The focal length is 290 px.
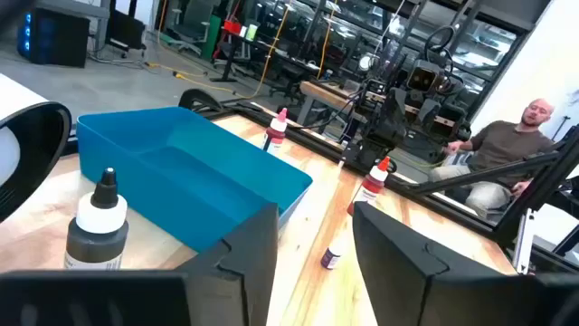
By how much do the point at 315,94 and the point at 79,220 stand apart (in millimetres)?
1536

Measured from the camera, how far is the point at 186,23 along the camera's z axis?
4224 millimetres

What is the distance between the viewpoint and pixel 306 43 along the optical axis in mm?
3438

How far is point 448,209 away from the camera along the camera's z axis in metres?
0.715

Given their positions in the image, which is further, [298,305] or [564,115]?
[564,115]

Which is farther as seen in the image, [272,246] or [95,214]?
[95,214]

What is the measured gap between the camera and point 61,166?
13.53 inches

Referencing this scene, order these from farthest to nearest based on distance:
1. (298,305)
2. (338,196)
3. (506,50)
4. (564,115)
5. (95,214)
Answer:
(506,50)
(564,115)
(338,196)
(298,305)
(95,214)

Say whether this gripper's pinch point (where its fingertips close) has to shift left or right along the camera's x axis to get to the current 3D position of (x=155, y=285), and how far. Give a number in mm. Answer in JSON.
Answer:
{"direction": "left", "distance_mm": 26}

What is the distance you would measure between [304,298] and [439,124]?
0.413 metres

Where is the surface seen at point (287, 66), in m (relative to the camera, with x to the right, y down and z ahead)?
(-0.052, -1.231, 3.608)

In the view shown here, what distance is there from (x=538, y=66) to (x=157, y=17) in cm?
485.5

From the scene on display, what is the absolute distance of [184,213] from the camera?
0.294m

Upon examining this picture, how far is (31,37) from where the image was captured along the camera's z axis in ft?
8.231

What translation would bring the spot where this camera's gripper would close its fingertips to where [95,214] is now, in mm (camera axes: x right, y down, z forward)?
(-130, 10, 69)

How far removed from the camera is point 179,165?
450 millimetres

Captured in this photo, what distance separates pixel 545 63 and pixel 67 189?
4424 mm

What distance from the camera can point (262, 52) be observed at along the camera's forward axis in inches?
147.78

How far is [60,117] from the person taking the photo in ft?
0.663

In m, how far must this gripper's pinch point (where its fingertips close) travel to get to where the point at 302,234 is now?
0.319

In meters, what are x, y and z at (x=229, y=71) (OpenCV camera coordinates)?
(-0.838, -1.275, 3.949)

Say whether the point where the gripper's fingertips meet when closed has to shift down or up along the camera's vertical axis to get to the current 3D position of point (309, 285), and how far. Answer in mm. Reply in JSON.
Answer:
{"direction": "down", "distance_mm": 117}

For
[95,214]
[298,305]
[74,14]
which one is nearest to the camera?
[95,214]

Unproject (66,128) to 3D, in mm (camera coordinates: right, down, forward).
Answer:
(-167, -29, 215)

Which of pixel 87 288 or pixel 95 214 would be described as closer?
pixel 87 288

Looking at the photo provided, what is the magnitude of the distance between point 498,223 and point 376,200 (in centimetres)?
32.8

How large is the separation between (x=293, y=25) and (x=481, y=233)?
3.331m
